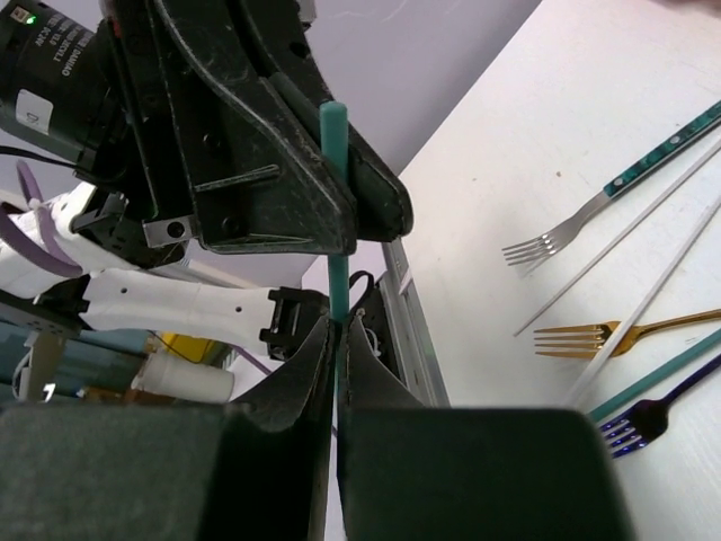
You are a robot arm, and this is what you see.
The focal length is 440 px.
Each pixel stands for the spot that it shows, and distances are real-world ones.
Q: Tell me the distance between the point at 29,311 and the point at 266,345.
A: It comes to 225 mm.
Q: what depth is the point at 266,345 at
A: I'd estimate 469 mm.
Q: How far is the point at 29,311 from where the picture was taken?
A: It's about 415 mm away.
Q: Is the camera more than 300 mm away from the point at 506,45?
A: yes
